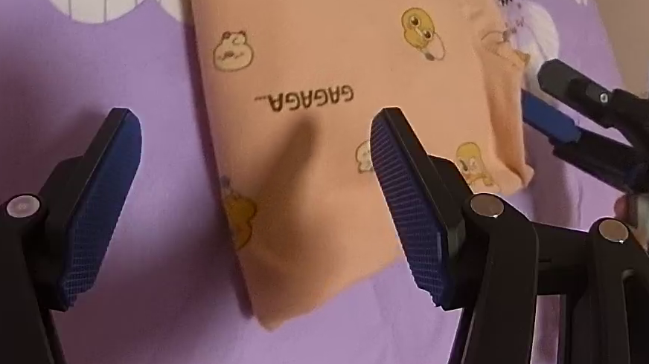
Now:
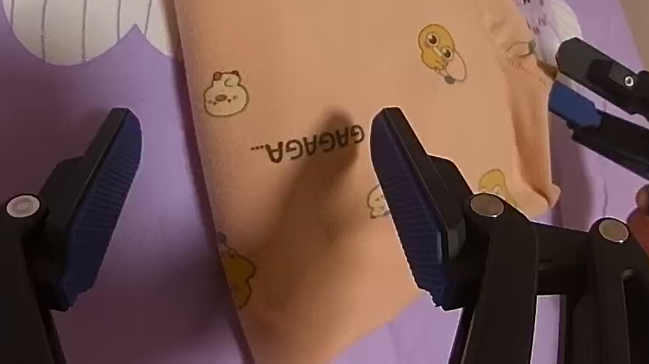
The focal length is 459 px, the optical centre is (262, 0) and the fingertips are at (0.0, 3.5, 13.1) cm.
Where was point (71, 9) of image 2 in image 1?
out of view
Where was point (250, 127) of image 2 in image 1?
[254, 80]
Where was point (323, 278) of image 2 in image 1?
[316, 225]
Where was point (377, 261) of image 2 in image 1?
[364, 214]
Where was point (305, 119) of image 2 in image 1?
[302, 76]
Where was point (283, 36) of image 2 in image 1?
[284, 4]
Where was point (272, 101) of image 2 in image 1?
[273, 58]
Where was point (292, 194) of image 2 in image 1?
[290, 143]
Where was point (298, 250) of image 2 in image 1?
[294, 197]
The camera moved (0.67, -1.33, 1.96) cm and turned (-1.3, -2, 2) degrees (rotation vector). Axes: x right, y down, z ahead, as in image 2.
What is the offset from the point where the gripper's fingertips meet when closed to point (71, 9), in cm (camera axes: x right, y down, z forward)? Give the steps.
Match in image 1: out of view, so can't triangulate
Depth ≈ 13.6 cm
Right of the camera ≈ -6.0 cm
Down from the camera ≈ 0.3 cm
From the fingertips = (right, down, depth) - fingertips = (-6.0, 0.3, 13.6) - (0.0, 3.5, 13.1) = (-6.0, -3.2, 0.5) cm
Between the fingers? no
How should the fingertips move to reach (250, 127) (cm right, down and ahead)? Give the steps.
Match in image 1: (254, 80)
Lens distortion: small
Corrected for the turn = (254, 80) rotated by (1.3, 2, -2) degrees = (273, 69)
Parallax in y = 69 - 127 = -58 px
Pixels from centre = 69 - 0 = 69 px
Depth = (focal length × move down - pixels from centre × move ahead) / parallax = (459 × (-1.33) - 69 × 1.96) / (-58) = (-610.47 - 135.24) / (-58) = -745.71 / (-58) = 12.9 cm
Right of the camera = (x - centre x) × depth / focal length = (250 - 262) × 12.9 / 459 = -0.3 cm
Down from the camera = (y - centre y) × depth / focal length = (127 - 0) × 12.9 / 459 = 3.6 cm
From the fingertips = (right, down, depth) - fingertips = (-0.3, 3.6, 12.9) - (0.0, 3.5, 13.1) = (-0.3, 0.1, -0.2) cm
Between the fingers? yes
